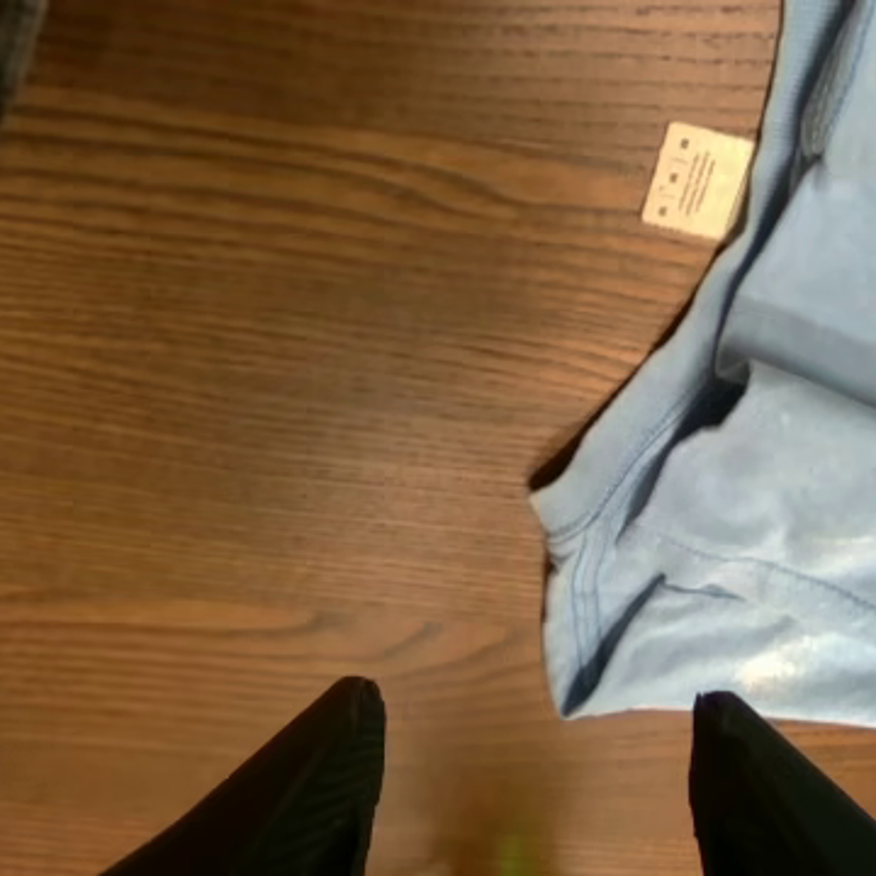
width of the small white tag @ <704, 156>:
0.9 inches
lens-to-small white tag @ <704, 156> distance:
8.0 inches
